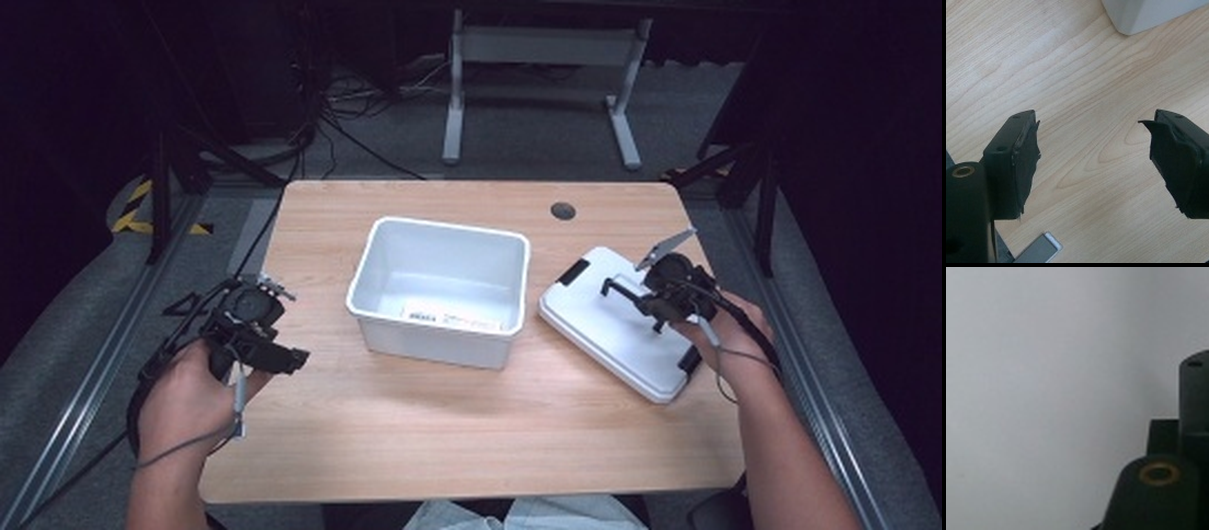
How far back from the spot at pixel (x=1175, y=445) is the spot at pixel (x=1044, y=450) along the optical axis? 89 millimeters
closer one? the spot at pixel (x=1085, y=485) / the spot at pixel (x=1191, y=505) the spot at pixel (x=1191, y=505)
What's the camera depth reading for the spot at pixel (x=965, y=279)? 178 millimeters
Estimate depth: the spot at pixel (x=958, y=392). 178 millimeters
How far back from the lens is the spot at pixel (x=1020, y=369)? 177 millimeters
